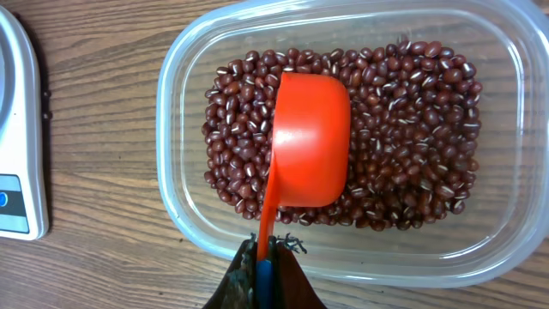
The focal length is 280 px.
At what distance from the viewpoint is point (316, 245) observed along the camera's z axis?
0.19 m

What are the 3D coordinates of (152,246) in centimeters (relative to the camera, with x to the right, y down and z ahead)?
(-9.9, 7.7, 22.9)

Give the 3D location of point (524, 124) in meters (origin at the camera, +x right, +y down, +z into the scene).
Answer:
(0.140, -0.016, 0.153)

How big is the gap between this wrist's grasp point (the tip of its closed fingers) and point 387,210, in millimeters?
72

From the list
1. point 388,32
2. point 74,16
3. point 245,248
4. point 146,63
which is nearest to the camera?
point 245,248

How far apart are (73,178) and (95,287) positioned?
101 mm

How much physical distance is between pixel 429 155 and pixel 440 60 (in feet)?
0.15

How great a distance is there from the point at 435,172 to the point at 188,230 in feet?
0.39

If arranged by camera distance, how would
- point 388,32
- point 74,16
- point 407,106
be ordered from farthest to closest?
1. point 74,16
2. point 388,32
3. point 407,106

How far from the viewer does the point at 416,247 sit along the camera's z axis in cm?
17.1

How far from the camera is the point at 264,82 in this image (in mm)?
144

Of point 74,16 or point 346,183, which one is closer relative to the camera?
point 346,183

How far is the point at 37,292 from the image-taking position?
0.27 meters

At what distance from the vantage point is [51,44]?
0.25 metres

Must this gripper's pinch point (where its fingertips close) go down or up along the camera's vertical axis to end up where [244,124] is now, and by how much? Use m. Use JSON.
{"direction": "up", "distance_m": 0.050}

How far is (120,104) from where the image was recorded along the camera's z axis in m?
0.23

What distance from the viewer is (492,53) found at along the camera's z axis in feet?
0.51

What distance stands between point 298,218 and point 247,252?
7.6 cm

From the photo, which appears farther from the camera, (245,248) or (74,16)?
(74,16)

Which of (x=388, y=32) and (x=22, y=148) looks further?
(x=22, y=148)

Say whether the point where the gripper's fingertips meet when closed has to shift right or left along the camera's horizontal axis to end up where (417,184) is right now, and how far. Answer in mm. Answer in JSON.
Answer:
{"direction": "right", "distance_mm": 70}

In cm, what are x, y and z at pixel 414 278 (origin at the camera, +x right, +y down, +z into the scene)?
(8.8, 7.7, 17.0)

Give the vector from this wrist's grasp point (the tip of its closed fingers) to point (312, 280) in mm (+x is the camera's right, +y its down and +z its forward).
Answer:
(28, 53, 96)

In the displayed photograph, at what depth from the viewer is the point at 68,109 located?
0.25 meters

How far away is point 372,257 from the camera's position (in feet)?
0.59

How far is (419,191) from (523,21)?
114mm

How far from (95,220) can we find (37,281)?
0.331ft
